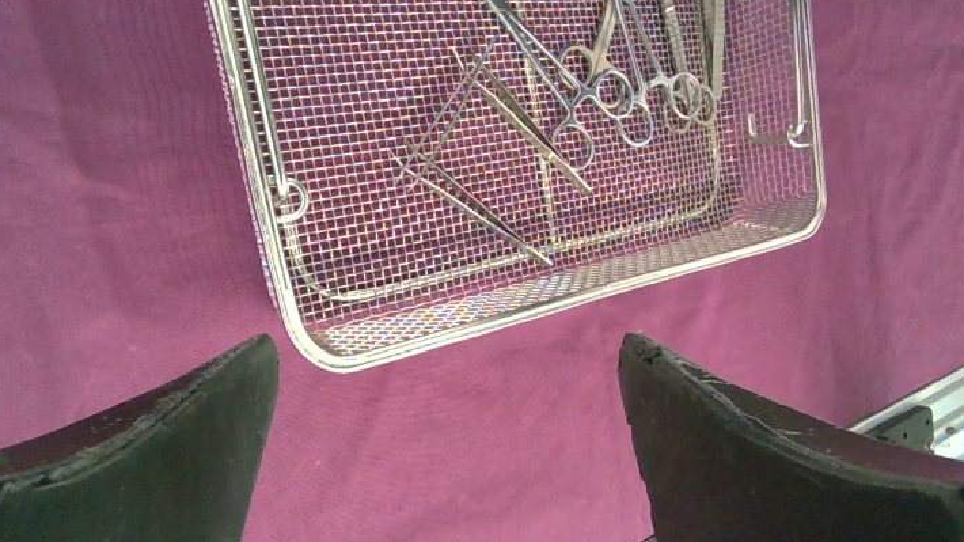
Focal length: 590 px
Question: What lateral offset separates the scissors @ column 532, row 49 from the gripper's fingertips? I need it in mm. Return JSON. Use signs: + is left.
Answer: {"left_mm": -50}

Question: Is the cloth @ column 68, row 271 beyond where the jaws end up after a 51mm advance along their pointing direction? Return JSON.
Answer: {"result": true}

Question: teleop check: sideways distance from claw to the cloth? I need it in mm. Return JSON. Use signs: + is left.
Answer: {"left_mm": 164}

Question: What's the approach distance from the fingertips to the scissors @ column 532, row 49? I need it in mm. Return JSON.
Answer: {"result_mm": 244}

